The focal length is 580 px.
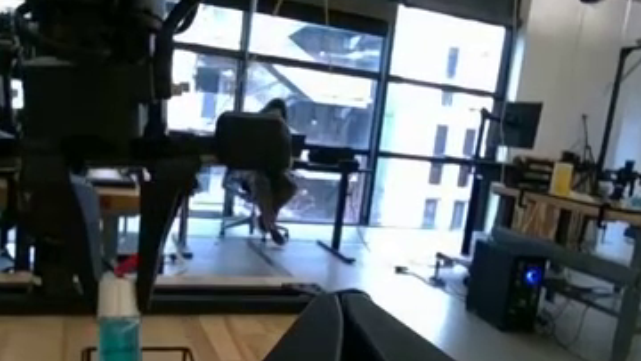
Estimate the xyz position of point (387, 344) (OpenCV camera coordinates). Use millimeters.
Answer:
(10, 24, 83)

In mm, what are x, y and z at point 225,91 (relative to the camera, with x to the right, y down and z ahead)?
(-749, -688, 4578)

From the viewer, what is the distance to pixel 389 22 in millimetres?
4899

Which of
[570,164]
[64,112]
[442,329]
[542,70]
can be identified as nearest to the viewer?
[64,112]

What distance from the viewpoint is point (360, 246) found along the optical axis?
4602 millimetres

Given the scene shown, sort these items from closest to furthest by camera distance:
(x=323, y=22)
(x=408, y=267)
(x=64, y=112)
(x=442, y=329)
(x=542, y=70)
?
(x=64, y=112) → (x=442, y=329) → (x=408, y=267) → (x=323, y=22) → (x=542, y=70)

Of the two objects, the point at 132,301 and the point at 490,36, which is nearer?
the point at 132,301

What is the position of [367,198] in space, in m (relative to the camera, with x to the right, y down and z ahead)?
(0.395, 0.158, 4.980)

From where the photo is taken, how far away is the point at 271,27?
4.636m

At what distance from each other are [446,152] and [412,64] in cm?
81.4

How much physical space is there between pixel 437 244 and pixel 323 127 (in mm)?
1355

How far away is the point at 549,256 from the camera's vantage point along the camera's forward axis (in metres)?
3.252

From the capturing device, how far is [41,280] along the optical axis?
709 millimetres

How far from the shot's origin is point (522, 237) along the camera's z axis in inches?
137.79

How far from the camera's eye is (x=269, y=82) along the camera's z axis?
4680mm

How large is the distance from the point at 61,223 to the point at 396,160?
4801 millimetres

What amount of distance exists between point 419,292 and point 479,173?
1074mm

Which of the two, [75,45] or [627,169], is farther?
[627,169]

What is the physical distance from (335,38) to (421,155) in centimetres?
122.5

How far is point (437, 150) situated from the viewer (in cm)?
516.3

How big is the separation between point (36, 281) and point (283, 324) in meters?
0.320

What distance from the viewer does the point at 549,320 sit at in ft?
10.871
